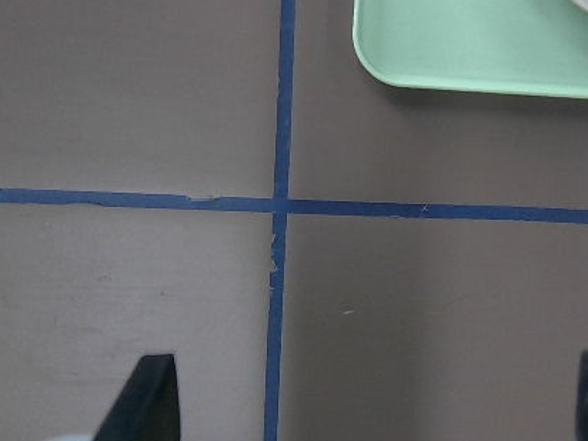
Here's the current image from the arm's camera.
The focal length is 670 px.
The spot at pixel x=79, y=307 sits 47.1 cm from the camera.
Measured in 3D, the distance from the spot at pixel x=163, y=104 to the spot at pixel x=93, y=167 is 6.4 cm.
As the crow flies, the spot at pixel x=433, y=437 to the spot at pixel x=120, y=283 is 24.9 cm.
